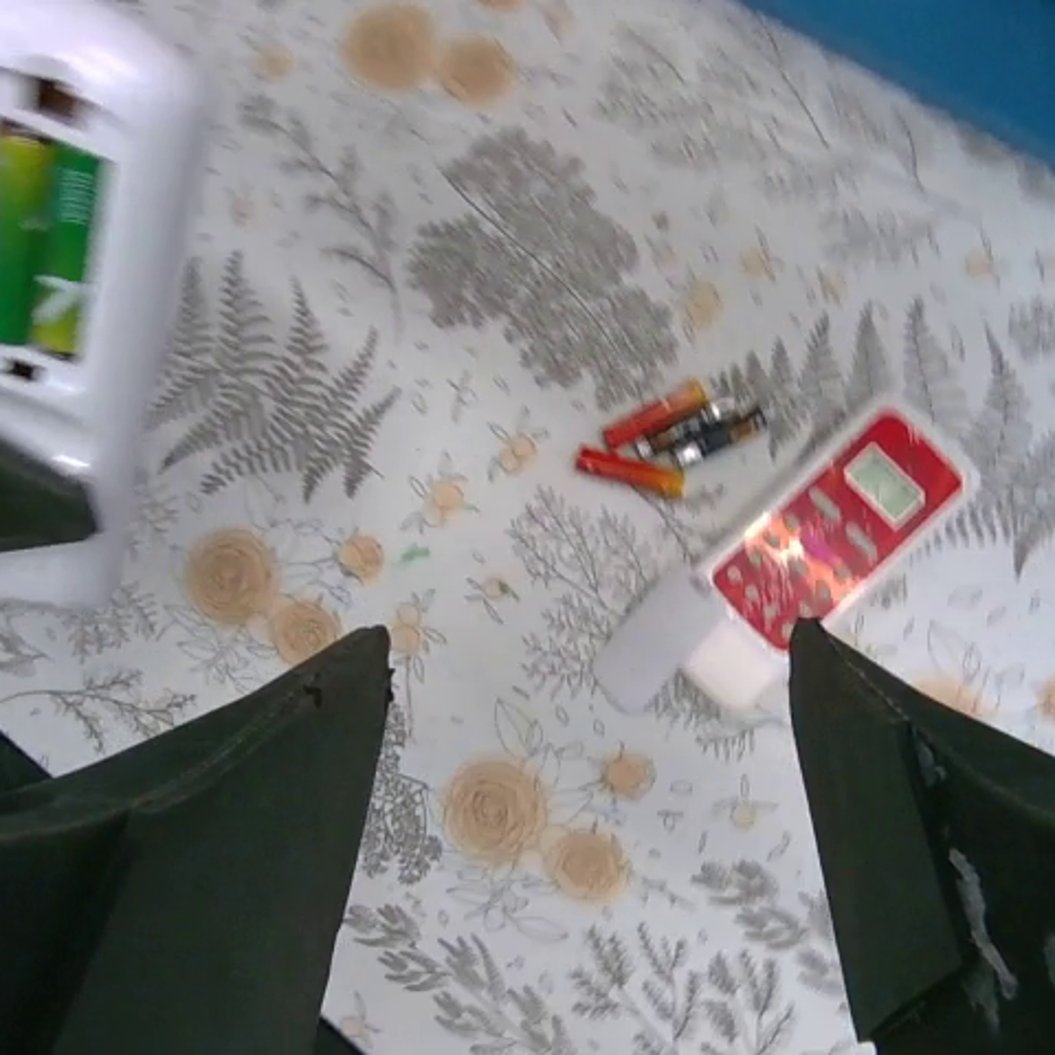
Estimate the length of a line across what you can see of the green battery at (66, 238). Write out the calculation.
True span ≈ 4.2 cm
Edges: (53, 353), (77, 150)
Span in pixels = sqrt((77 - 53)^2 + (353 - 150)^2) = 204 px
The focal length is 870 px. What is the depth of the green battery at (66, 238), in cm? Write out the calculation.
Distance = focal length * true span / span in pixels = 870 * 4.2 / 204 = 17.9 cm
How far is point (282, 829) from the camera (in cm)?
10.0
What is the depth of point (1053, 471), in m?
0.333
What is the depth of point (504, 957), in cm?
33.8
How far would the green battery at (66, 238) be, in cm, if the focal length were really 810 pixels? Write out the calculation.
Distance = focal length * true span / span in pixels = 810 * 4.2 / 204 = 16.7 cm
